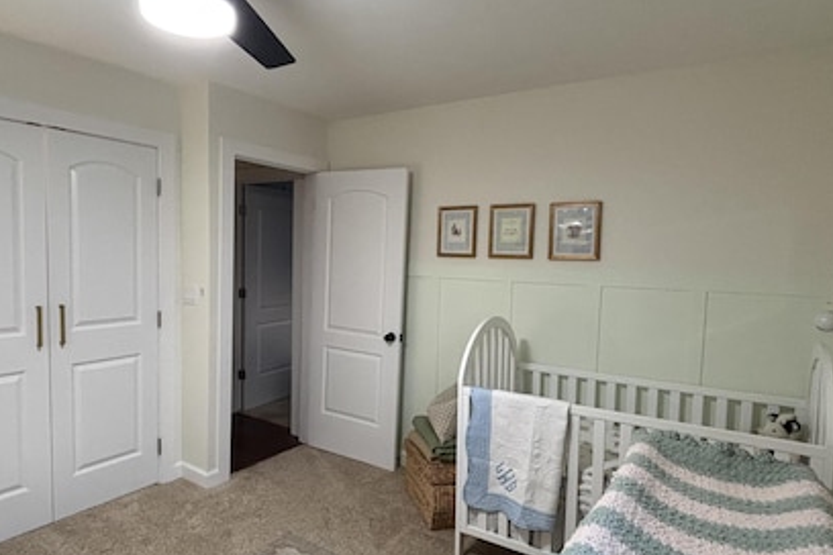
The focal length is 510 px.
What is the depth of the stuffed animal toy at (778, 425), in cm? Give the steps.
Edge pixels: (759, 425), (802, 431)
Actual size ≈ 17.6 cm
Size in pixels = sqrt((802 - 759)^2 + (431 - 425)^2) = 43 px
Depth = focal length * actual size / size in pixels = 510 * 17.6 / 43 = 208.7 cm
